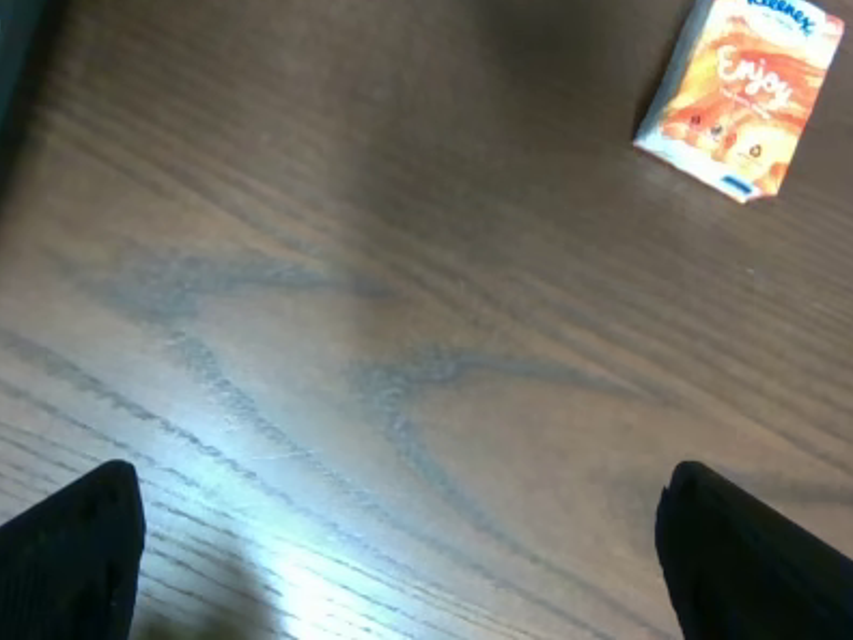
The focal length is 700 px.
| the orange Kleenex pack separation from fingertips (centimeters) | 22 |
